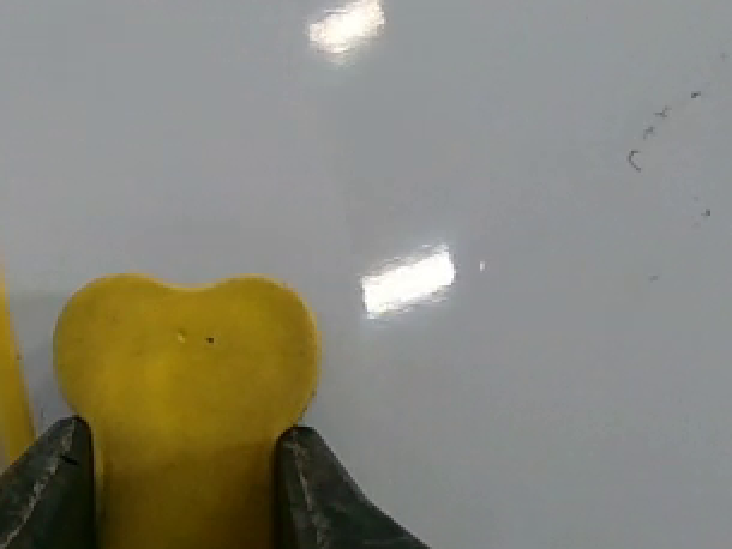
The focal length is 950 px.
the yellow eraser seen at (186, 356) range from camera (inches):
5.2
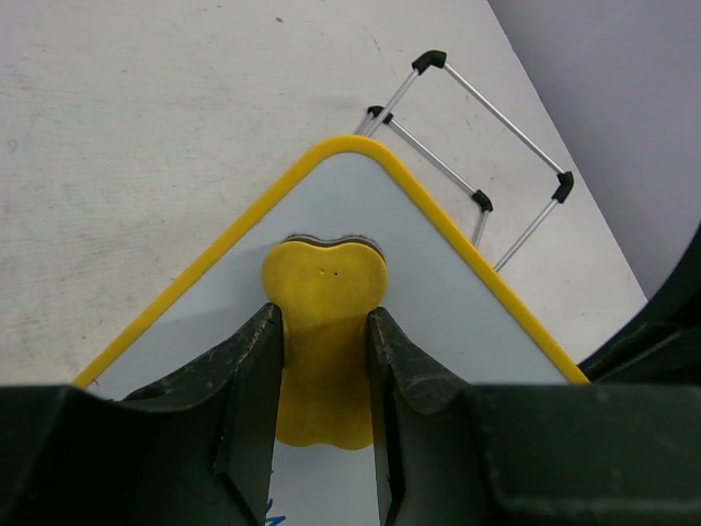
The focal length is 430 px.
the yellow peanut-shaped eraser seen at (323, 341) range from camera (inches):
5.4
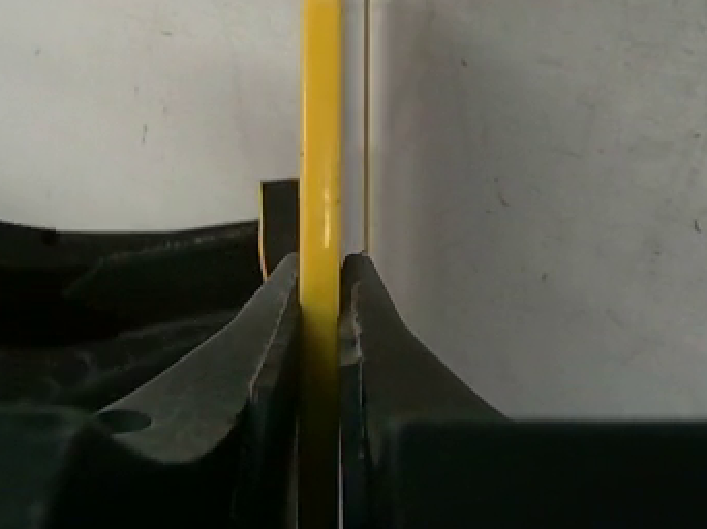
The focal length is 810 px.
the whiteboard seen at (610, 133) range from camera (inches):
10.7
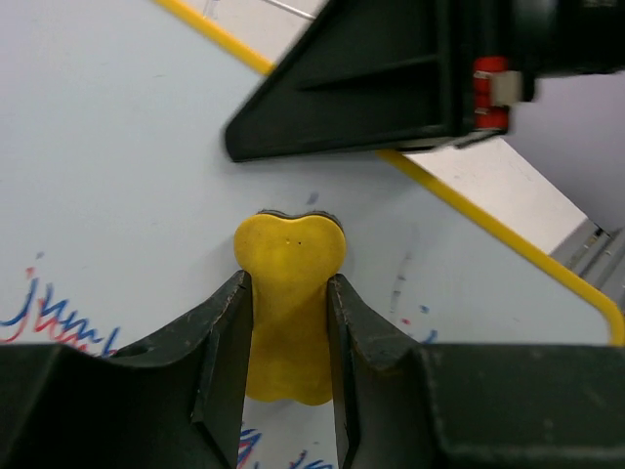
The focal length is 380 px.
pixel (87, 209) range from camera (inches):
6.2
